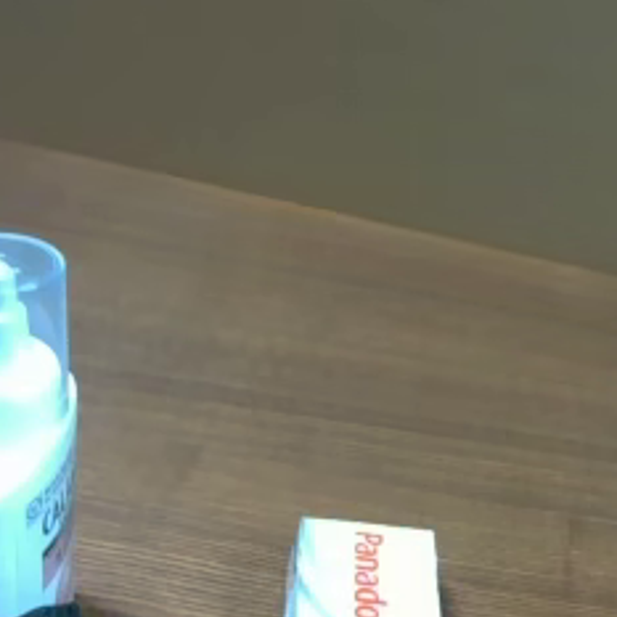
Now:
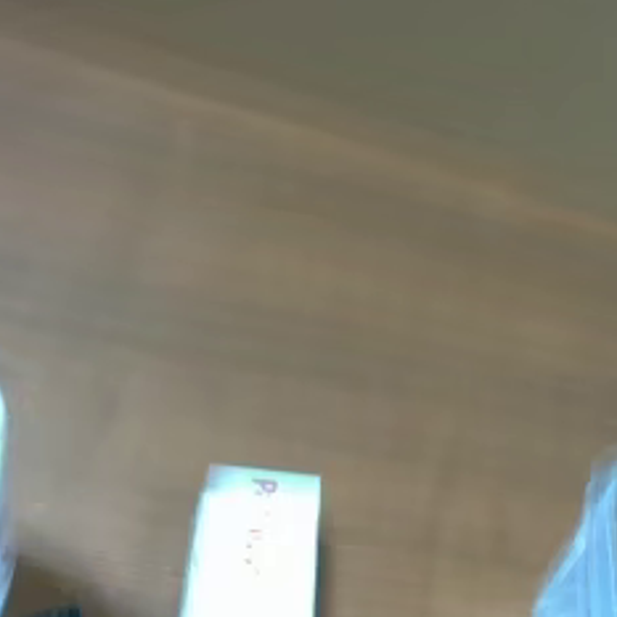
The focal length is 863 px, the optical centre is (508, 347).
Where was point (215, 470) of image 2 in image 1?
[310, 522]
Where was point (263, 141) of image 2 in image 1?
[331, 251]
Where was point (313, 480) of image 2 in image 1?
[425, 534]
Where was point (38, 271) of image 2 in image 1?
[108, 355]
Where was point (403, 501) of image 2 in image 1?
[528, 559]
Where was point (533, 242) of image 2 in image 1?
out of view
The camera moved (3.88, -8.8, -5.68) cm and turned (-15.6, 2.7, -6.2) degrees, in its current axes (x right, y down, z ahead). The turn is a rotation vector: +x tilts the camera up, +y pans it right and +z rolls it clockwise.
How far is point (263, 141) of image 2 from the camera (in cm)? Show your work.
In image 1: (331, 251)
Lens distortion: small
Without the rotation = (331, 251) rotated by (15.6, -2.7, 6.2) degrees = (299, -26)
Parallax in y = -26 - 141 = -167 px
Pixels from centre = -26 - 347 = -373 px
Depth = (focal length * move down - pixels from centre * move ahead) / parallax = (863 * (-8.8) - (-373) * (-5.68)) / (-167) = (-7594.4 - 2118.64) / (-167) = -9713.04 / (-167) = 58.2 cm
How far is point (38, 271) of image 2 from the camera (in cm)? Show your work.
In image 1: (108, 355)
Lens distortion: small
Without the rotation = (108, 355) rotated by (15.6, -2.7, 6.2) degrees = (53, 63)
Parallax in y = 63 - 271 = -208 px
Pixels from centre = 63 - 347 = -284 px
Depth = (focal length * move down - pixels from centre * move ahead) / parallax = (863 * (-8.8) - (-284) * (-5.68)) / (-208) = (-7594.4 - 1613.12) / (-208) = -9207.52 / (-208) = 44.3 cm
